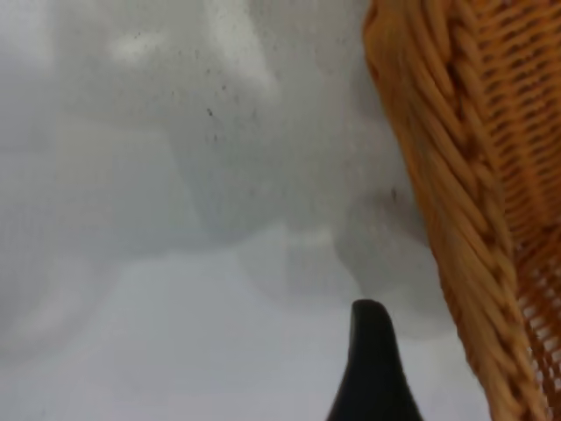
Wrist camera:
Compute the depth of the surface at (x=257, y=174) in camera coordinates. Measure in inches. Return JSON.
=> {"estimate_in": 8.4}
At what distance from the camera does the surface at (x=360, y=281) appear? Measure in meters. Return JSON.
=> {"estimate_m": 0.249}
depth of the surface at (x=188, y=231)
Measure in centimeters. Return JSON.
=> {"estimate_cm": 21.4}
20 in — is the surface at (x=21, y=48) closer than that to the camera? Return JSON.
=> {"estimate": true}
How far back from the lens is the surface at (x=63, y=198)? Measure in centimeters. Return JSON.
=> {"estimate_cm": 19.5}
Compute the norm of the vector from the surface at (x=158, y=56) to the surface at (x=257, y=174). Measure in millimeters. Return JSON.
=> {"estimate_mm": 57}
